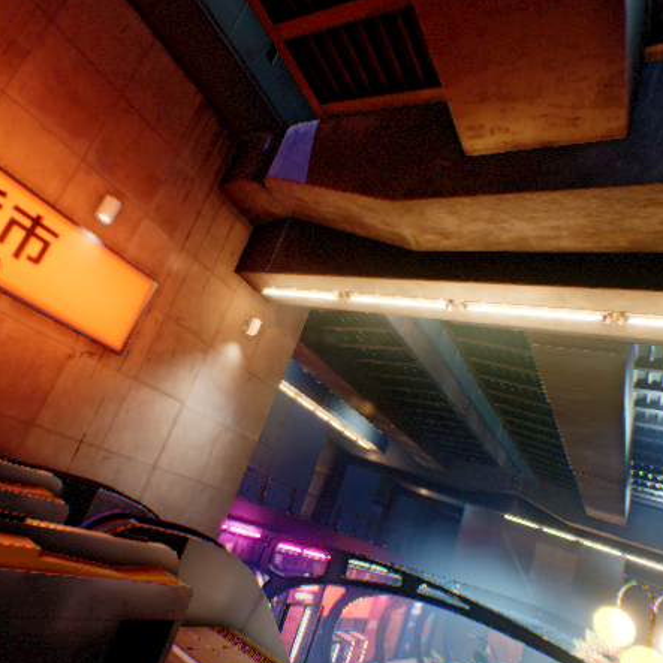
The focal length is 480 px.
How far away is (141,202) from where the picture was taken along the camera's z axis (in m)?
9.25

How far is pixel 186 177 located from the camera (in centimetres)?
1009

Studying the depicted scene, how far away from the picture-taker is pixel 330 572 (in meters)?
17.9

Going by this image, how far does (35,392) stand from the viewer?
25.8ft

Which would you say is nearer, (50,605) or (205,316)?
(50,605)

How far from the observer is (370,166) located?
8.78 metres

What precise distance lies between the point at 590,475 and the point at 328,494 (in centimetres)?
2405

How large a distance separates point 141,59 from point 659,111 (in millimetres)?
8453

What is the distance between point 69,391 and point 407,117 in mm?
7937

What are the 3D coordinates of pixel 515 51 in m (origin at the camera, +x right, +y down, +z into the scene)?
(2.19, -3.38, 6.17)

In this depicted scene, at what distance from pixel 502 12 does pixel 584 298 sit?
4187 millimetres

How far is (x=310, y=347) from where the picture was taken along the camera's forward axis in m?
20.7

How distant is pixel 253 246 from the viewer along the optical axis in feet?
38.2

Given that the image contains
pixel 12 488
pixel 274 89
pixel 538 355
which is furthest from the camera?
pixel 538 355

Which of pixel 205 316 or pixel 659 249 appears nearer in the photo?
pixel 659 249

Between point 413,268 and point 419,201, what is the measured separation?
1521mm

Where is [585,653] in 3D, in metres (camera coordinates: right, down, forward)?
(9.79, 12.55, 19.39)

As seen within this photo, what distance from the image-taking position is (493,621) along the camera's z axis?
15.1m

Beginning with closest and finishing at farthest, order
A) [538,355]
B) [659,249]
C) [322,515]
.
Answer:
[659,249], [538,355], [322,515]

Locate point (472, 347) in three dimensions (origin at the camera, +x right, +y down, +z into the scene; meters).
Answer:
(5.40, 0.66, 19.44)

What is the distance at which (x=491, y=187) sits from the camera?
7336 millimetres

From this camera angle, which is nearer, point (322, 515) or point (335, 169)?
point (335, 169)

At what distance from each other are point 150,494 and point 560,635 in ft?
60.8
